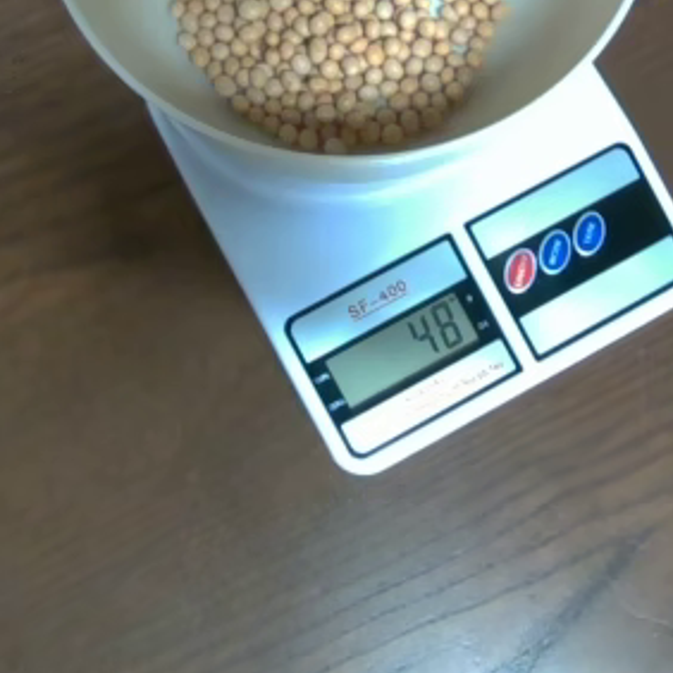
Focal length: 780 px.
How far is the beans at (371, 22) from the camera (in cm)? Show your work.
Physical span ≈ 10.9 cm
Edge pixels: (175, 22), (497, 22)
Span in the image = 497 - 175 = 322 px
Distance from the camera = focal length × physical span / span in the image = 780 × 10.9 / 322 = 26.4 cm
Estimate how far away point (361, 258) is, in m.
0.272
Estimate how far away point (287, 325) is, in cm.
26.9
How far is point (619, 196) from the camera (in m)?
0.279
